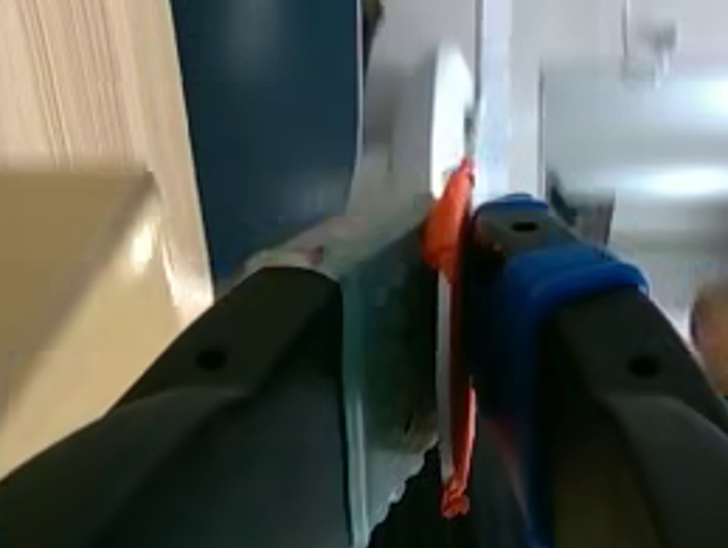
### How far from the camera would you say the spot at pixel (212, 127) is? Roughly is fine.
About 0.6 metres

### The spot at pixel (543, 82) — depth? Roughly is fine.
About 2.7 metres

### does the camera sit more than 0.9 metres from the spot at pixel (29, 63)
Nope

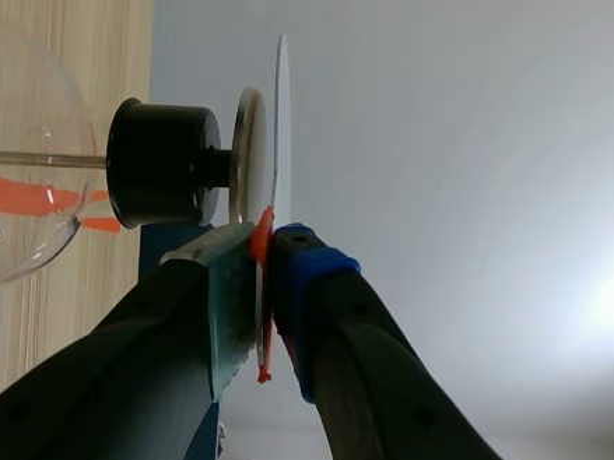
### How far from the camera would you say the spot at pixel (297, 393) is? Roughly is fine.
About 2.3 metres

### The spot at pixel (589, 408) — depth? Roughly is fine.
About 2.3 metres

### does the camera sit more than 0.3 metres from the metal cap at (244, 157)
Nope

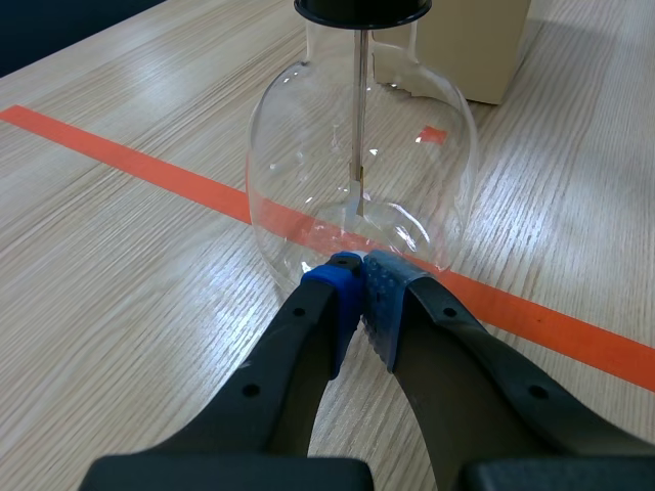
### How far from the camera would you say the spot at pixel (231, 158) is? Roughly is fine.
About 0.3 metres

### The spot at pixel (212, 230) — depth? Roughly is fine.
About 0.2 metres

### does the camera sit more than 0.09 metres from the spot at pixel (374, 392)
Yep

